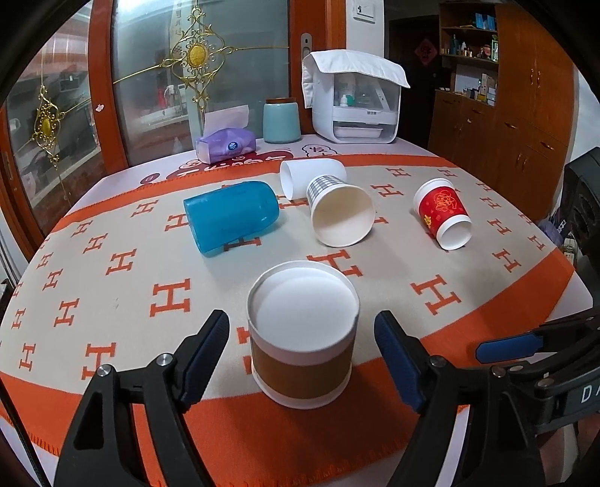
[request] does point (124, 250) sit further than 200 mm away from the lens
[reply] Yep.
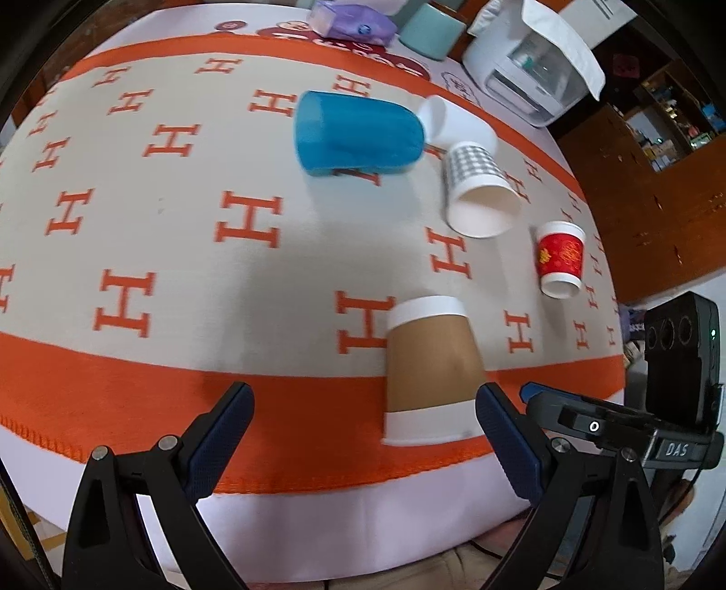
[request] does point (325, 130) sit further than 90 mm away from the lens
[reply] Yep.
